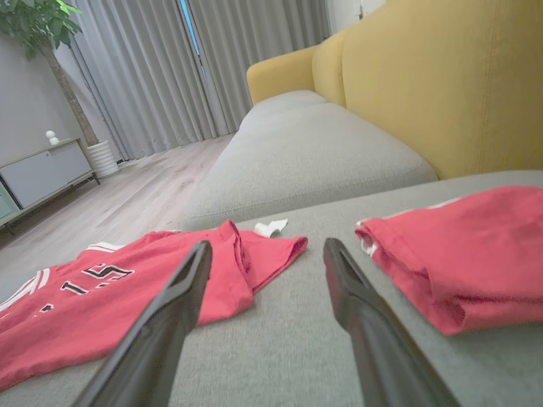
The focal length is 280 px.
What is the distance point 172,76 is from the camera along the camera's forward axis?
11.093ft

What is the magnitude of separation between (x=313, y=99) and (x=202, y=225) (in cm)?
143.3

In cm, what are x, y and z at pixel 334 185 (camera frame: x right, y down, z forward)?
(12.3, -3.5, 55.9)

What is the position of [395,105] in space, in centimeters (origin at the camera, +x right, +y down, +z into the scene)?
(33.3, -26.1, 77.8)

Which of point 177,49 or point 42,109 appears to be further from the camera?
point 177,49

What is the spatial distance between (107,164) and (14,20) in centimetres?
145.3

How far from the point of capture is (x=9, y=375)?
21.2cm

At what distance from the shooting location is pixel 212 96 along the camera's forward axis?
346.5 cm

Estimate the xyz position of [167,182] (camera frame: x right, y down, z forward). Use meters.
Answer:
(-0.822, -0.162, 2.207)

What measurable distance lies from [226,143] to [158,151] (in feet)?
3.891

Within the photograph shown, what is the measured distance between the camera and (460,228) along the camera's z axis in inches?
8.69

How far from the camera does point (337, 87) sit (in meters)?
1.531

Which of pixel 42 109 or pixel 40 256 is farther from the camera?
pixel 42 109

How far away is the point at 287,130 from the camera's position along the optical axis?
97.4 cm

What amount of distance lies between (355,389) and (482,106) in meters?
0.503

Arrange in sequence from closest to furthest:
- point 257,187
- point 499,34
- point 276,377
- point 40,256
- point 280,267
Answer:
point 276,377 → point 280,267 → point 499,34 → point 257,187 → point 40,256

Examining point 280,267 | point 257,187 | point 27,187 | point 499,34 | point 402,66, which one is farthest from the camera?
point 27,187

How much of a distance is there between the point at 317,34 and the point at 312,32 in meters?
0.053

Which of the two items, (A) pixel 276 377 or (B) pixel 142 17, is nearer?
(A) pixel 276 377

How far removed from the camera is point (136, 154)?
12.286ft

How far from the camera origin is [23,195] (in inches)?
77.46

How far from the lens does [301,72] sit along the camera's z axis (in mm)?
2514

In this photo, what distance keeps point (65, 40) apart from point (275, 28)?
208.7cm
